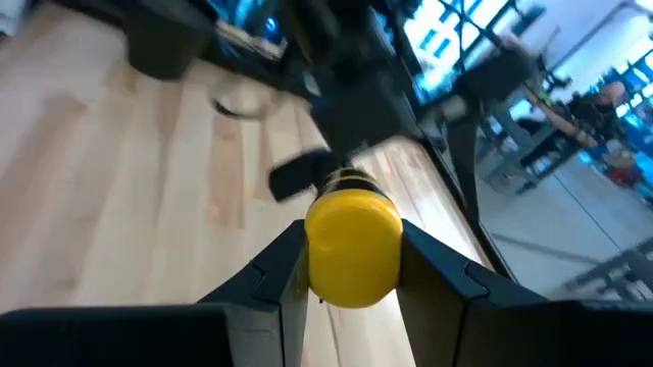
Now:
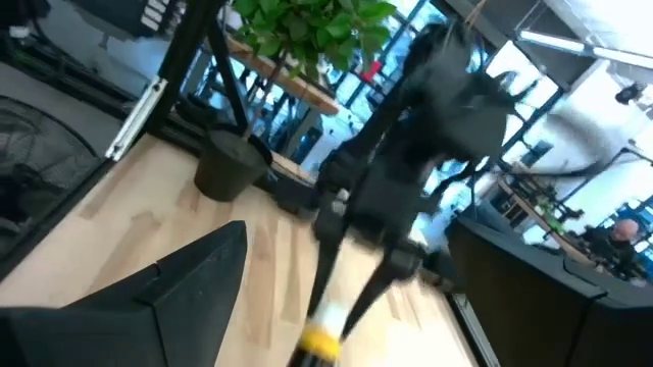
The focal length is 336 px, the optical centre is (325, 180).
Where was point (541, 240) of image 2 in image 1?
[528, 113]
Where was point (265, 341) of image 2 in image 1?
[237, 221]
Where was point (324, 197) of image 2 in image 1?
[293, 68]
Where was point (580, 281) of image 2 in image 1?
on the gripper
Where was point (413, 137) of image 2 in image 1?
moved
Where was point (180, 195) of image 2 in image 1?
[108, 74]
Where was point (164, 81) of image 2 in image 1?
out of view
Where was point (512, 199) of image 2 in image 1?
hidden
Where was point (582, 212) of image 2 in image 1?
[570, 80]
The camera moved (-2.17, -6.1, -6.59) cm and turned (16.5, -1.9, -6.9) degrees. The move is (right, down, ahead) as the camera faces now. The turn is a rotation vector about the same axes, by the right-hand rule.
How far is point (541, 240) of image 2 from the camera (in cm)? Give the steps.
In image 1: (528, 113)
Lens distortion: small
Without the rotation = (528, 113) rotated by (-16.5, 1.9, 6.9) degrees = (543, 236)
Shift in y = 236 - 240 = -4 px, too small to triangulate
Estimated depth ≈ 328.2 cm
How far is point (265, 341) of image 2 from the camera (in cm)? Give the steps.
In image 1: (237, 221)
Lens distortion: small
Without the rotation = (237, 221) rotated by (-16.5, 1.9, 6.9) degrees = (232, 313)
Shift in x = 232 - 265 = -33 px
Pixels from centre = 232 - 325 = -93 px
Depth = (focal length × move right - pixels from centre × move ahead) / shift = (336 × (-2.17) - (-93) × (-6.59)) / (-33) = (-729.12 - 612.87) / (-33) = -1341.99 / (-33) = 40.7 cm
